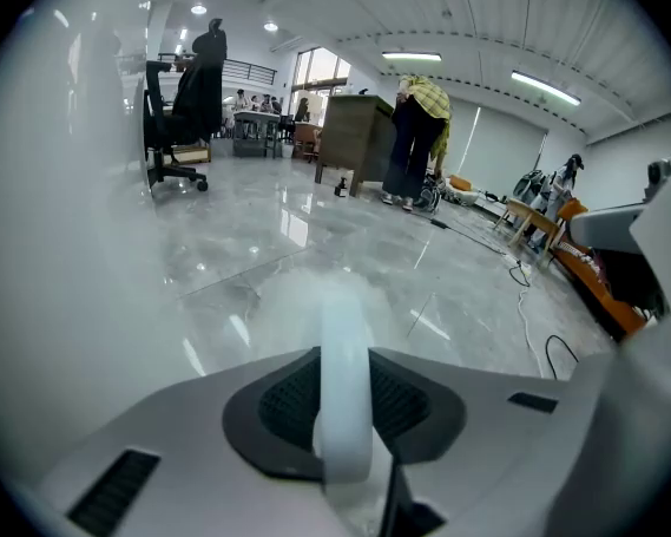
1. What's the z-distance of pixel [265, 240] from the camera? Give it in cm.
I'd say 58 centimetres.
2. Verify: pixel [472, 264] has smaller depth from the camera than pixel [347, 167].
yes
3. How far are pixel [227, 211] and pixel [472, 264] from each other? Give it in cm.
Looks like 120 centimetres.
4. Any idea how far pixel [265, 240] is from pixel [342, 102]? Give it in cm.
Roughly 124 centimetres in a straight line.
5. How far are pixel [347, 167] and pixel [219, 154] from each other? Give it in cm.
258 centimetres
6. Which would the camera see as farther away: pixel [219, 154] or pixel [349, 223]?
Pixel [219, 154] sits farther back.
